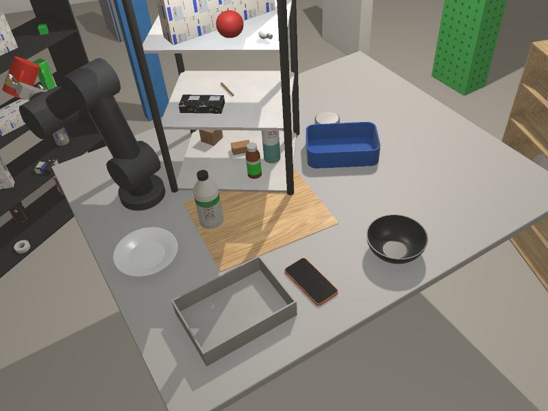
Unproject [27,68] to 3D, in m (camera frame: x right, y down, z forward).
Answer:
(-0.786, -0.437, 1.696)

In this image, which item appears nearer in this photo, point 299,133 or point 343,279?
point 343,279

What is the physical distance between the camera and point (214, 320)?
4.241 ft

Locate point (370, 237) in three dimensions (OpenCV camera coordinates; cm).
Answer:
(25.8, 8.5, 141.9)

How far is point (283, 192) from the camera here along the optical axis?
5.251 ft

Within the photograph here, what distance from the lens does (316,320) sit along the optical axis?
1280 millimetres

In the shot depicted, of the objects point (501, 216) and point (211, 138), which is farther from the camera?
point (211, 138)

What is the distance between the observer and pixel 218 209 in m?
1.478

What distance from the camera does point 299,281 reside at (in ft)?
4.447

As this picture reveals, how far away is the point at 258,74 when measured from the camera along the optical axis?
163.6 cm

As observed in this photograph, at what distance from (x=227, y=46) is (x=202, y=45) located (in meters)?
0.063

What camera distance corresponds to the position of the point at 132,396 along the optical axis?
6.411 feet

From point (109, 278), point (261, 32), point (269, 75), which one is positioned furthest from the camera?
point (269, 75)

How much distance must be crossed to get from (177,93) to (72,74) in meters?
0.316

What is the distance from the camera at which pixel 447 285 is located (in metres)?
2.225

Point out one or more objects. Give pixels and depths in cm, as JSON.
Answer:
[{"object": "bottle", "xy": [253, 161], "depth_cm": 159.1}, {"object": "box", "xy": [201, 104], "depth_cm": 148.8}, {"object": "phone", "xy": [311, 281], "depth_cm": 135.2}, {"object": "bowl", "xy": [396, 238], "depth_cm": 144.2}]

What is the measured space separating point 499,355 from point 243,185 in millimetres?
1181

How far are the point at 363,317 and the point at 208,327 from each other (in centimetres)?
37.2
